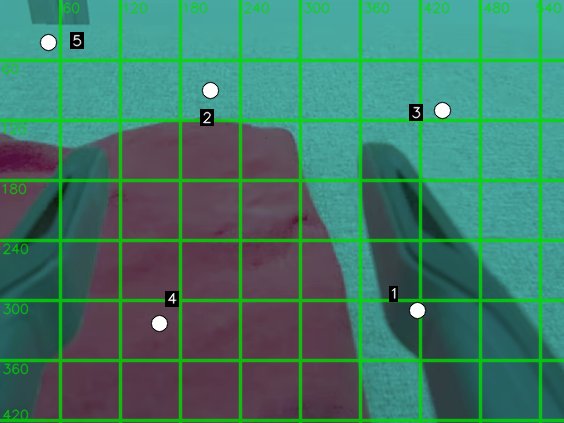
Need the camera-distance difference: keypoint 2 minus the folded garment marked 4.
0.165 m
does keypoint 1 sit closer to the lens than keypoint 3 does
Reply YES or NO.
YES
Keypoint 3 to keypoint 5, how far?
0.272 m
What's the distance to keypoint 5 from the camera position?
0.427 m
